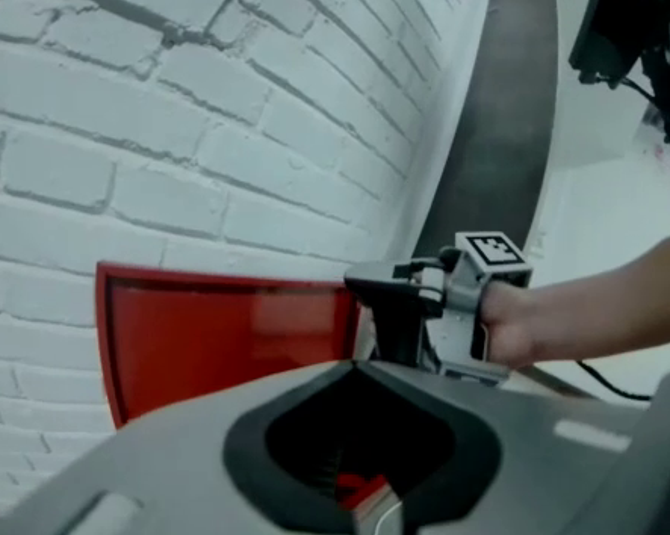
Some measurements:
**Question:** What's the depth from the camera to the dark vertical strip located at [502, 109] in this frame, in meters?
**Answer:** 0.363 meters

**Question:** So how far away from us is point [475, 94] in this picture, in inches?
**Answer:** 15.9 inches

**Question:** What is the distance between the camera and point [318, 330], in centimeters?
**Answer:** 35.8 centimeters

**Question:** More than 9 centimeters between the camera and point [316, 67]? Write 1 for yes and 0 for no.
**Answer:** 1

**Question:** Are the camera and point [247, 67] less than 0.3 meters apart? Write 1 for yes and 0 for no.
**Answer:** 1

